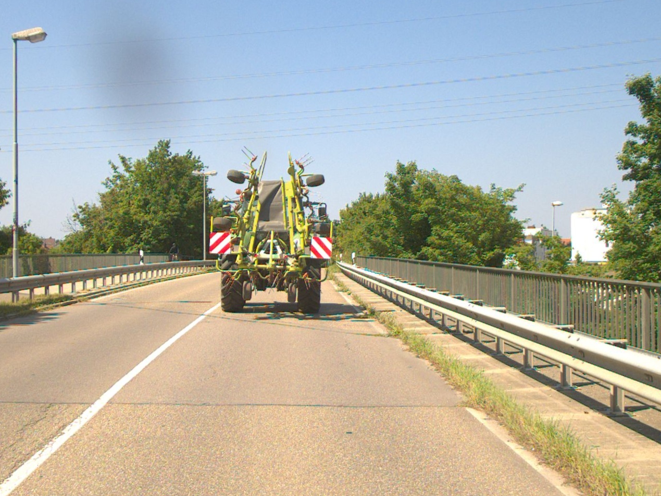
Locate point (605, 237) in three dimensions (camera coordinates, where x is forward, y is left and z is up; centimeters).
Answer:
(3389, -1087, 40)

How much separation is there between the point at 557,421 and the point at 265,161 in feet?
41.3

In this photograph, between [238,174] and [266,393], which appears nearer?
[266,393]

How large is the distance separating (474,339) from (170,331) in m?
5.39

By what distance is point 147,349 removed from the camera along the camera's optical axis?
40.4 ft

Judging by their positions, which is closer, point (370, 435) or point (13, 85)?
point (370, 435)

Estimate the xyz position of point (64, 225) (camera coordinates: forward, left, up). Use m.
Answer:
(68.01, 21.81, 1.74)

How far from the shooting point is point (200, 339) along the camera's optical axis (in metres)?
13.6

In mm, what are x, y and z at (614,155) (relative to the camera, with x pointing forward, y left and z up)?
(37377, -12393, 3869)

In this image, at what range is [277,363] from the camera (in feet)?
36.2

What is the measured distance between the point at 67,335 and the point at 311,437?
8.47m

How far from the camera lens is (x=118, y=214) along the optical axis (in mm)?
64039

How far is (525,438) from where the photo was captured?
6831mm

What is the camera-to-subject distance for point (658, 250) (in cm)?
3596

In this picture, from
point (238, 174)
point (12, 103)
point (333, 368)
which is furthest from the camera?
point (12, 103)

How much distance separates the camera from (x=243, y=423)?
7.38 m

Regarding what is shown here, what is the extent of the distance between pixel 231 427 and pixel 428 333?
7526mm

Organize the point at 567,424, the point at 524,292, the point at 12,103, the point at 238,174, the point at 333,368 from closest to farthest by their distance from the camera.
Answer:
the point at 567,424 < the point at 333,368 < the point at 524,292 < the point at 238,174 < the point at 12,103

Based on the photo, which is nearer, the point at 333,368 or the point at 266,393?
the point at 266,393

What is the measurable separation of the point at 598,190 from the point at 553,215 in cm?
931

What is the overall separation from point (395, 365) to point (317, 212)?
6.84 metres

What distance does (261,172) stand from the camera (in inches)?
697

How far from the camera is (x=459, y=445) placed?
6637 millimetres
